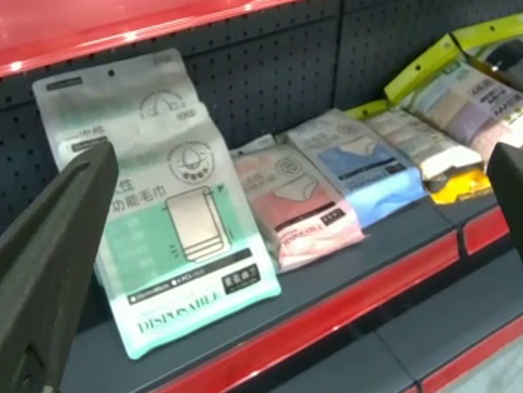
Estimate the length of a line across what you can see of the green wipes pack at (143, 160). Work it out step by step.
Physical size ~ 32.1 cm
Edges: (106, 65), (206, 324)
Apparent size = sqrt((206 - 106)**2 + (324 - 65)**2) = 278 px
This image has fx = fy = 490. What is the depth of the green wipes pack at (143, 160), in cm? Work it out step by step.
Distance from the camera = focal length * physical size / apparent size = 490 * 32.1 / 278 = 56.6 cm
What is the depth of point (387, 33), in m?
0.771
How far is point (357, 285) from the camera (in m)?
0.589
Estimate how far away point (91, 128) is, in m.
0.552
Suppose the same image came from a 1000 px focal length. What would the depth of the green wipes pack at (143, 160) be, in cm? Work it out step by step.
Distance from the camera = focal length * physical size / apparent size = 1000 * 32.1 / 278 = 115.5 cm
